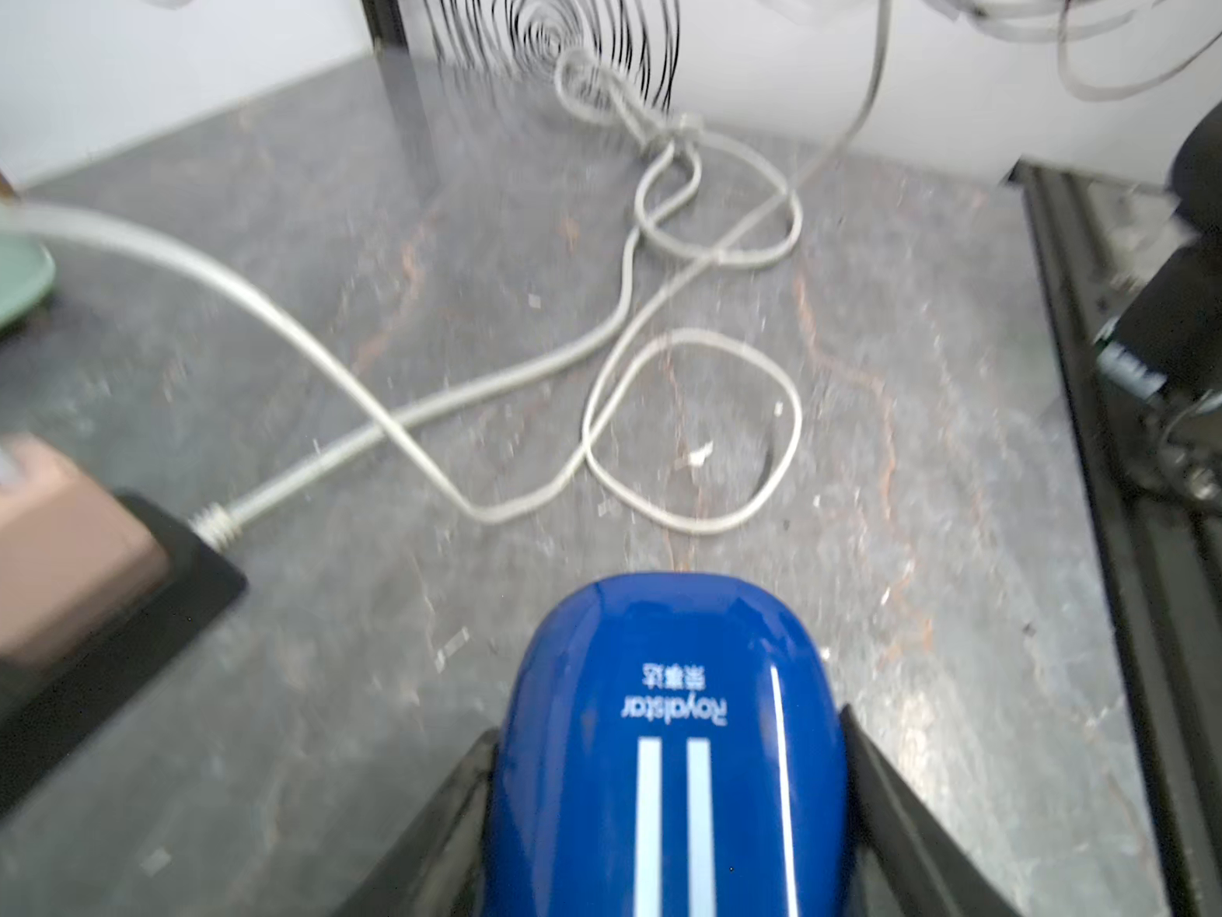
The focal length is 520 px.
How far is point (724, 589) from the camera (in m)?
0.090
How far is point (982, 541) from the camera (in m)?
0.239
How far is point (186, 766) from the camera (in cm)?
16.6
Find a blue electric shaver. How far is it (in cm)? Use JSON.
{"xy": [667, 751], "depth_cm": 7.2}
